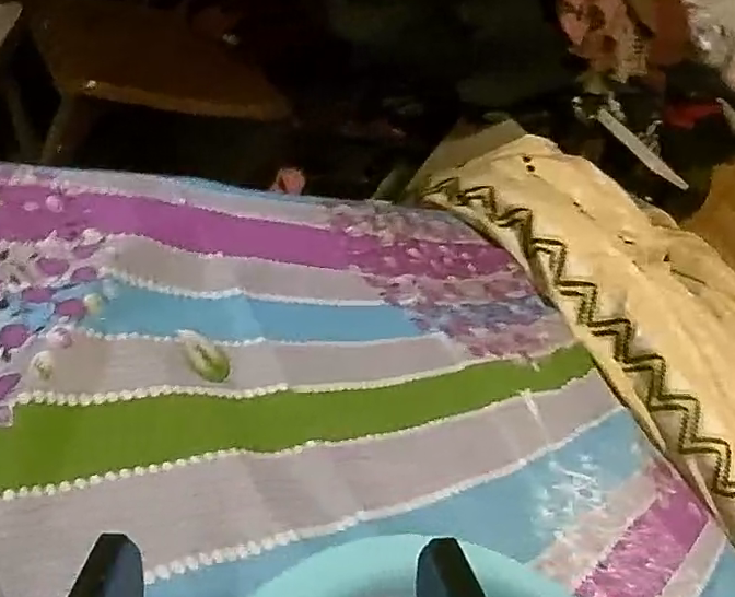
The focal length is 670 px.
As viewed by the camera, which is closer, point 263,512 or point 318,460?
point 263,512

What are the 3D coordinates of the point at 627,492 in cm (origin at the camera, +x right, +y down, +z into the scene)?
(28.9, 20.3, 67.6)

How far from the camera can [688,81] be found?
1550mm

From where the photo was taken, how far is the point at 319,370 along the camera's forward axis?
0.499 metres

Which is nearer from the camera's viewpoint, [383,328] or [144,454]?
[144,454]

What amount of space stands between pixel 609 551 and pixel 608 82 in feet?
3.897

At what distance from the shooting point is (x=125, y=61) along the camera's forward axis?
3.064ft

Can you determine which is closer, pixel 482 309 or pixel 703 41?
pixel 482 309

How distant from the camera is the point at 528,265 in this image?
0.948 meters

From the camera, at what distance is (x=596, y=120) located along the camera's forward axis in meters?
1.468

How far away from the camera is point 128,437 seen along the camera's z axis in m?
0.337

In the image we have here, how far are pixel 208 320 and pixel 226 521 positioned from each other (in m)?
0.161

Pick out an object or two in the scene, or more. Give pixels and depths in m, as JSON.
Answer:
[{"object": "bed", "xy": [234, 410], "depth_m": 0.409}]

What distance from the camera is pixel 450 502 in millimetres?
474

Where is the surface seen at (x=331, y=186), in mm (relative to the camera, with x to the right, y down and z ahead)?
(-65, -216, 1279)

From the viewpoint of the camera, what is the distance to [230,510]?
345mm

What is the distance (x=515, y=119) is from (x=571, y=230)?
0.468 m

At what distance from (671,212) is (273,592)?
1750 mm
